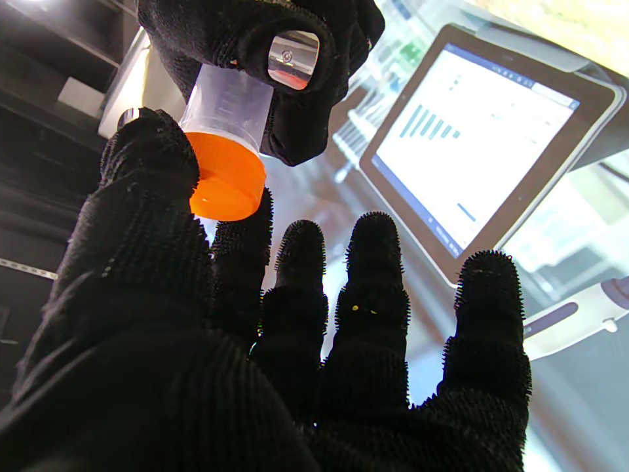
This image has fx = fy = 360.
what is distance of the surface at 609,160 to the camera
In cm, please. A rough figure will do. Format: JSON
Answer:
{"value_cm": 58}
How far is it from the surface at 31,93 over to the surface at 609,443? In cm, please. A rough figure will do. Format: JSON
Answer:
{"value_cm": 467}
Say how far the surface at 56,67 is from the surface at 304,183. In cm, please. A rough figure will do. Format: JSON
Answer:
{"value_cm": 442}
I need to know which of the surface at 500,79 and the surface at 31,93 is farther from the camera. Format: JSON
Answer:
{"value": "surface at 31,93"}
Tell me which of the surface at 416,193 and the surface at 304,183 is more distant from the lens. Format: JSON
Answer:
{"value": "surface at 304,183"}
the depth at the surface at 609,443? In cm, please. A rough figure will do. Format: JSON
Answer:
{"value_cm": 48}
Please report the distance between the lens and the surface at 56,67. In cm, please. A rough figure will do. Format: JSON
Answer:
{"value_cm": 376}
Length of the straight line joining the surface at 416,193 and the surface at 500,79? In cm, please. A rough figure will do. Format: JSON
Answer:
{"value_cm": 26}
